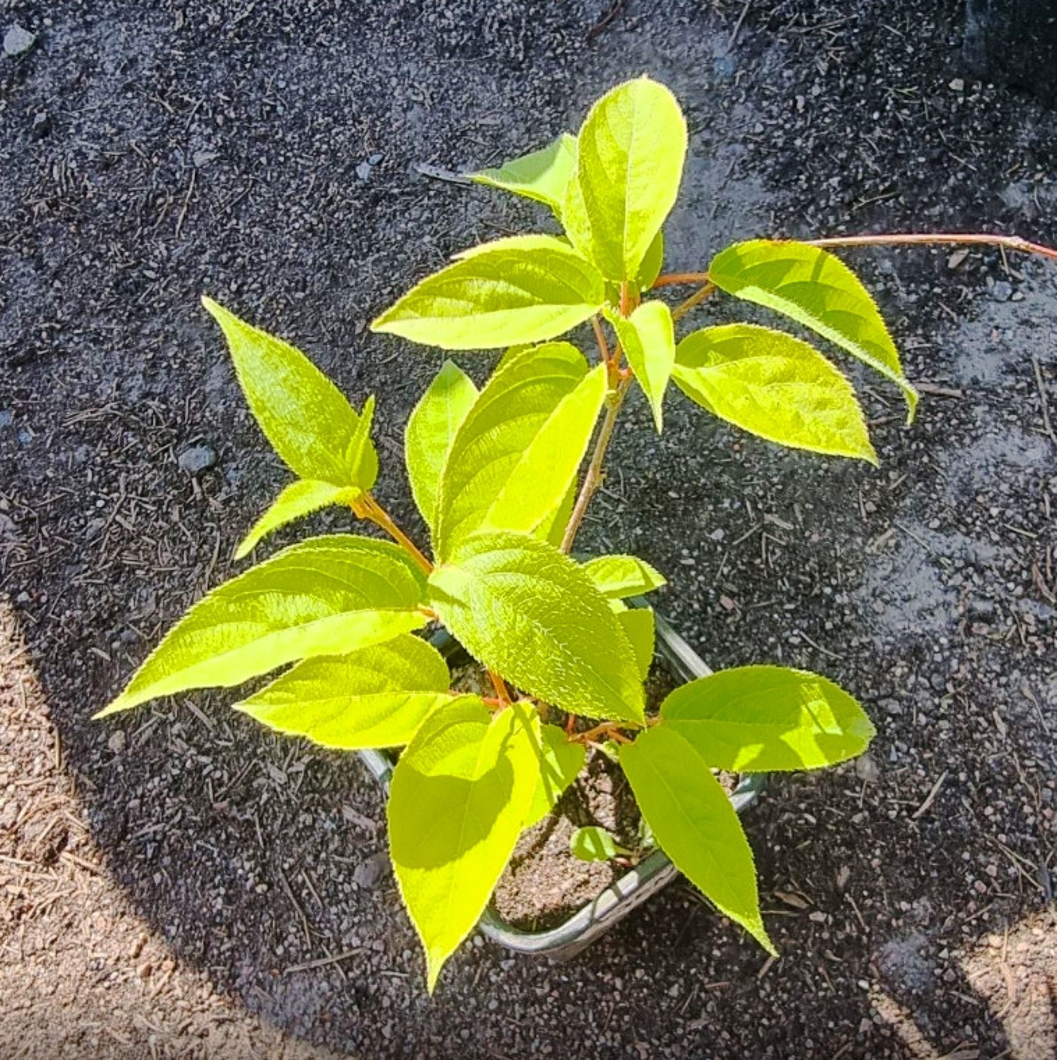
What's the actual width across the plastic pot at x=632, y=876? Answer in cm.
12.2 cm
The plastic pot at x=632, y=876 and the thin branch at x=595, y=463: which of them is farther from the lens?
the plastic pot
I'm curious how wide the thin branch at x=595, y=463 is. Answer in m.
0.003 m
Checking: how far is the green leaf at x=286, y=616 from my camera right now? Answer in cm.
40.3 cm
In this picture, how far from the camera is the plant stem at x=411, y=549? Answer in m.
0.457 m
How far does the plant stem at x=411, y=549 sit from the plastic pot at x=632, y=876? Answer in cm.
16.3 cm
